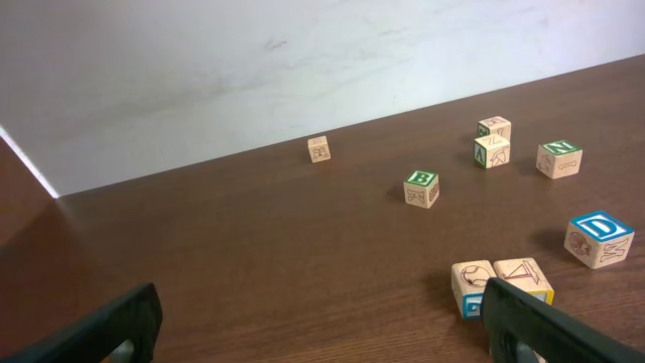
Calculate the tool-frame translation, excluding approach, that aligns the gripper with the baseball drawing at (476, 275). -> 11.8 centimetres right; 10.3 centimetres down.
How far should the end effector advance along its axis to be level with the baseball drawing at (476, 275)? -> About 12.4 centimetres.
